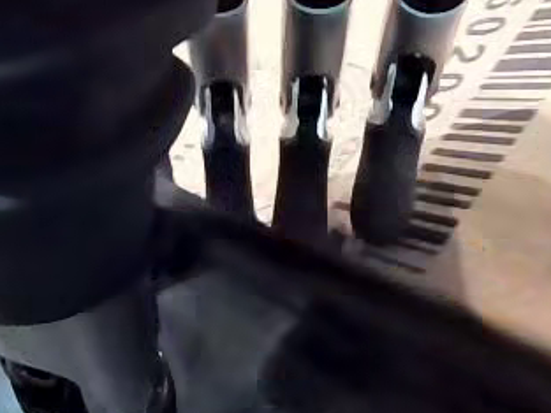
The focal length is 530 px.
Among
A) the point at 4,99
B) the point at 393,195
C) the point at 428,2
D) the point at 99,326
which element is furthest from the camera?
the point at 393,195

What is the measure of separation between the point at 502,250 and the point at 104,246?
7.9 centimetres

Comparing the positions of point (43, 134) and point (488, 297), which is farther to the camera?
point (488, 297)

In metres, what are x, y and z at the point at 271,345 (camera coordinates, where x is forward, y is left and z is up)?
(0.119, 0.001, -0.031)

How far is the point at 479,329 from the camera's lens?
4.17 inches

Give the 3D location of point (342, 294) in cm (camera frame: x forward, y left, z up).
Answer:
(11.6, -1.4, -1.9)

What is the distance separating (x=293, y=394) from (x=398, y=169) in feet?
0.177

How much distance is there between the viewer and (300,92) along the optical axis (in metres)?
0.133

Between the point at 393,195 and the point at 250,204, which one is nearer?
the point at 393,195

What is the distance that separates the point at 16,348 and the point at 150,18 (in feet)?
0.161

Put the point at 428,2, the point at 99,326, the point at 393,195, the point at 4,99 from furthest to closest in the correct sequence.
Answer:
the point at 393,195, the point at 428,2, the point at 99,326, the point at 4,99

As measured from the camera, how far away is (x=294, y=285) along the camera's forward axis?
12.1 cm

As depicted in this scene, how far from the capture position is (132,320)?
2.99 inches

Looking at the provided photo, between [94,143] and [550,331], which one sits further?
[550,331]

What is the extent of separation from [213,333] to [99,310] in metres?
0.059

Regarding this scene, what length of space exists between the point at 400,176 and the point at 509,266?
1.13 inches

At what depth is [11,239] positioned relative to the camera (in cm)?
5.7

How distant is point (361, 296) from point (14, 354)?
0.227ft

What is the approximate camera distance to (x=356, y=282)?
11.7cm

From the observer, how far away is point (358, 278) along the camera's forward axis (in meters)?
0.117

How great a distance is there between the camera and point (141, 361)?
0.083 meters

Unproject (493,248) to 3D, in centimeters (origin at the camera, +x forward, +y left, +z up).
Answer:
(11.0, -4.4, -0.9)

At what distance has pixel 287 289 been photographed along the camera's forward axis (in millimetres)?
121
